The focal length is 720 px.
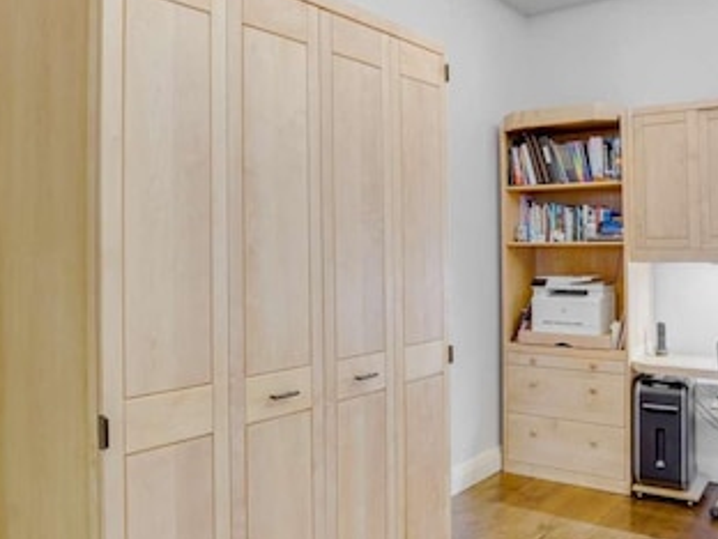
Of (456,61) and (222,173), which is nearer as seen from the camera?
(222,173)

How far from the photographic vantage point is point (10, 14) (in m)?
1.81

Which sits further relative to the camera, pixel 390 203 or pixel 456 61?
pixel 456 61

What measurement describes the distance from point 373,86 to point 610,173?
2324 millimetres

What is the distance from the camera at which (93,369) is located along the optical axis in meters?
1.59

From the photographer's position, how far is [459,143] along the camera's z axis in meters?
4.19

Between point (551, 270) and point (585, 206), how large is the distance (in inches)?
20.0

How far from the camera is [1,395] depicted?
187cm

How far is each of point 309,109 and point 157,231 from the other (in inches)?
26.8

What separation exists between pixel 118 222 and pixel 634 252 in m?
3.32

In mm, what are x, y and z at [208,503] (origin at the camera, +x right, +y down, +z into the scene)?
(-384, 588, 1845)

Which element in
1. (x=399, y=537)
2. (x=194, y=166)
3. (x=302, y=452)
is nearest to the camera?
(x=194, y=166)

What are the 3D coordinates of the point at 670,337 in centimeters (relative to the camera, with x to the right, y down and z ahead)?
(186, 40, 449)

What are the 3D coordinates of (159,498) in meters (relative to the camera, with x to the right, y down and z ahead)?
(-0.47, 0.54, 1.72)

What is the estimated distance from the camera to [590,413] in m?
4.23

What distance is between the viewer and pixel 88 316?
1595mm

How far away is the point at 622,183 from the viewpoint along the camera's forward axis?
4.20 metres

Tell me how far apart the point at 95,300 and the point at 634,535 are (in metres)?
3.00

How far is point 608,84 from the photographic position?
462 cm

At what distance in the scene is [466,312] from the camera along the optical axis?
169 inches

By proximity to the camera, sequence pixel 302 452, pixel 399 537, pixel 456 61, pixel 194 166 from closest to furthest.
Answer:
pixel 194 166 < pixel 302 452 < pixel 399 537 < pixel 456 61

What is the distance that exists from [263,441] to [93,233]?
78 centimetres

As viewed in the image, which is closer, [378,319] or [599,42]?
[378,319]
